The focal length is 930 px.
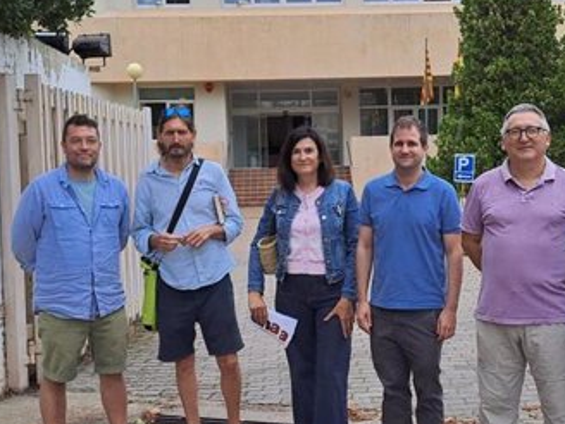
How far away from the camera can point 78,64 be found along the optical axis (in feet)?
30.1

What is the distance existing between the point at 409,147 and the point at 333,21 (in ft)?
70.8

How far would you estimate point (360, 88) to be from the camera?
2721 centimetres

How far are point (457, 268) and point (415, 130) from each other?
66 cm

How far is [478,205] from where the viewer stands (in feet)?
13.4

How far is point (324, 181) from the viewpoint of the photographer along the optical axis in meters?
4.63

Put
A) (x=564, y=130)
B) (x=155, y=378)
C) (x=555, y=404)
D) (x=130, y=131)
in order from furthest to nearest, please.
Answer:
(x=564, y=130) > (x=130, y=131) > (x=155, y=378) > (x=555, y=404)

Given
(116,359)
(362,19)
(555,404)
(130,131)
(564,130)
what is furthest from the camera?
(362,19)

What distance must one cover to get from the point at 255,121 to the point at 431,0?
611 cm

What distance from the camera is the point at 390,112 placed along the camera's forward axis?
27284 millimetres

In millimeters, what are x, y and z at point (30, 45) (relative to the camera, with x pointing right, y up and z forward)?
(-1965, 1296, 7397)

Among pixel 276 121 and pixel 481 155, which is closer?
pixel 481 155

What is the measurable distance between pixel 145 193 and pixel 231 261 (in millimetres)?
607

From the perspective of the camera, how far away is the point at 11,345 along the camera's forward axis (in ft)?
21.5

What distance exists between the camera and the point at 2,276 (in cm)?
655

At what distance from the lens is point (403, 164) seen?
13.9 ft

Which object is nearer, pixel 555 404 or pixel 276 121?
pixel 555 404

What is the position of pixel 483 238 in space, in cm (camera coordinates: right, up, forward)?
(89, -12, 409)

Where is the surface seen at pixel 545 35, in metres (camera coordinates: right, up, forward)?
(5.16, 3.47, 18.22)

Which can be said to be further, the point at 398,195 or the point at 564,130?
the point at 564,130

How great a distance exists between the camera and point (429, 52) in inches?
992

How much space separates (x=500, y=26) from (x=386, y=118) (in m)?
9.46

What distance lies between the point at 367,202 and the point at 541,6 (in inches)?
595
